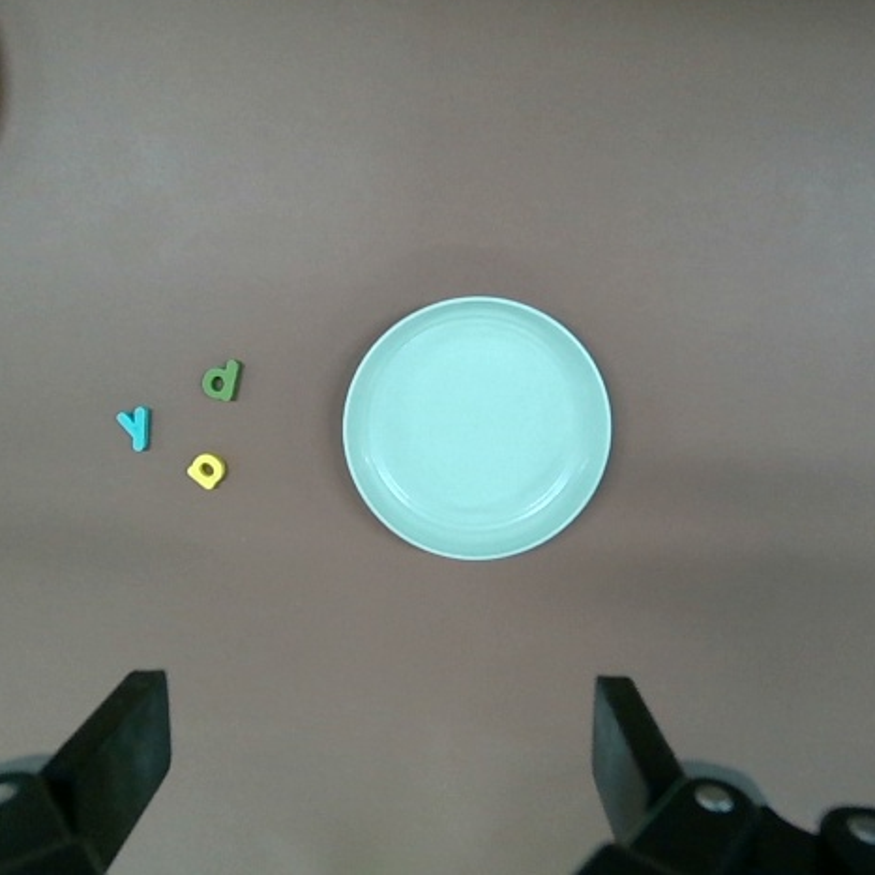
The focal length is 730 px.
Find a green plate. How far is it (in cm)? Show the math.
Pixel: (478, 405)
Opposite edges: (343, 428), (609, 428)
Span in pixels = 609 − 343 = 266 px
Real span ≈ 19.8 cm
Distance = focal length × real span / span in pixels = 730 × 19.8 / 266 = 54.3 cm
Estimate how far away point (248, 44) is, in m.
0.52
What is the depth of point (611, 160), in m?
0.53
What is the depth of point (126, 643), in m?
0.60
